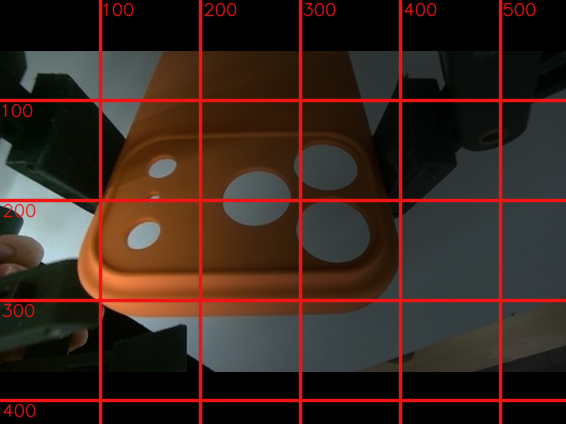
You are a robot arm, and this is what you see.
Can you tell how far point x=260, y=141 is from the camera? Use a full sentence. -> The camera sees point x=260, y=141 at a depth of 8.0 cm.
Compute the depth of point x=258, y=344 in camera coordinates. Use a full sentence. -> The range from the camera to point x=258, y=344 is 40.3 cm.
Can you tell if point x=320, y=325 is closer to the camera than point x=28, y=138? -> No
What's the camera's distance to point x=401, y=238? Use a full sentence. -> Point x=401, y=238 lies at roughly 27.2 cm from the camera.
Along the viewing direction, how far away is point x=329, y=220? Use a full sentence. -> The image puts point x=329, y=220 at a depth of 27.6 cm.
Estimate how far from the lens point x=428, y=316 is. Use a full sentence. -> The distance from the camera to point x=428, y=316 is 31.7 cm.
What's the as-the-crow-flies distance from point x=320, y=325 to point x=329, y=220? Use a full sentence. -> The real-world distance between point x=320, y=325 and point x=329, y=220 is approximately 15.6 cm.
